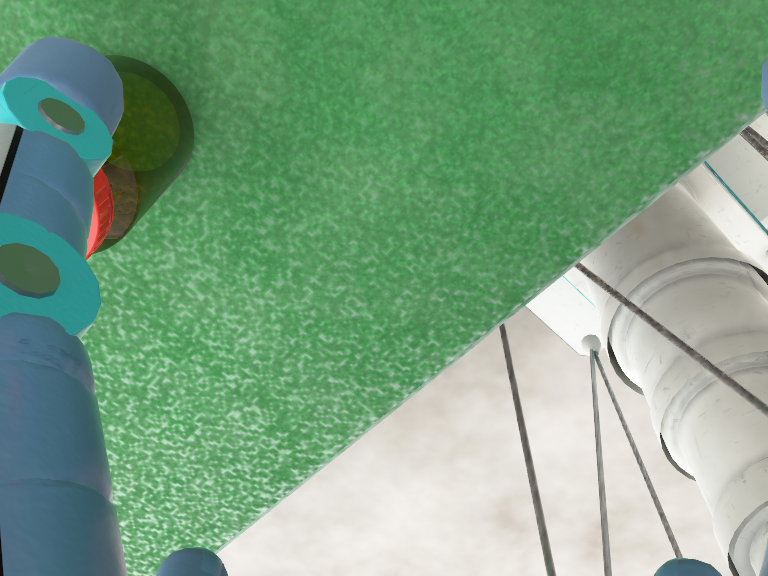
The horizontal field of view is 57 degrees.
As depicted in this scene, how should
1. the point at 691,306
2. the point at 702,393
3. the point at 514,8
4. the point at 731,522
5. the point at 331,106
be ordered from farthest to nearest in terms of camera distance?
the point at 691,306
the point at 702,393
the point at 731,522
the point at 331,106
the point at 514,8

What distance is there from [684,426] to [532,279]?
24.6 cm

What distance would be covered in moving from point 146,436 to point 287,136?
25.3 cm

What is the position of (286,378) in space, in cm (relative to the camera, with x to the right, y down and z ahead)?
(-6.6, 6.1, 47.4)

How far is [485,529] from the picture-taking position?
1.592 m

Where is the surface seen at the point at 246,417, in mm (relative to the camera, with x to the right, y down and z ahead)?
(-96, 91, 493)

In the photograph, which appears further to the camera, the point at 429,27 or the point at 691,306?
the point at 691,306

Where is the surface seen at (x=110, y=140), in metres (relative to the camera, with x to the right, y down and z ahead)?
(-0.034, -0.019, 0.088)

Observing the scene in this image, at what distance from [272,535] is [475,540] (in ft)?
1.545

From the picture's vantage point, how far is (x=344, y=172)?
0.400m

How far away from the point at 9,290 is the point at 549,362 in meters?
1.352

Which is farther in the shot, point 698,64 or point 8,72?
point 698,64

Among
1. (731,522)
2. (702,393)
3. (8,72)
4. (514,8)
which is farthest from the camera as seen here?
(702,393)

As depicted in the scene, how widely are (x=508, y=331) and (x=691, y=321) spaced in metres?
0.715

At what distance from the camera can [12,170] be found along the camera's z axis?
72mm

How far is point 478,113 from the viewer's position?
37.9cm

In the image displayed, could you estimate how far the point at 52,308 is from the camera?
0.206 ft

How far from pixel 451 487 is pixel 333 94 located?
1288 mm

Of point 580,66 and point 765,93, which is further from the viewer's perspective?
point 580,66

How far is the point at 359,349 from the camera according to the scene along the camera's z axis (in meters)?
0.459

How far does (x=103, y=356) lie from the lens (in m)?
0.474

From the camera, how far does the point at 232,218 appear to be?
1.371 feet

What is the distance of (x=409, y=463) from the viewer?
4.944 feet
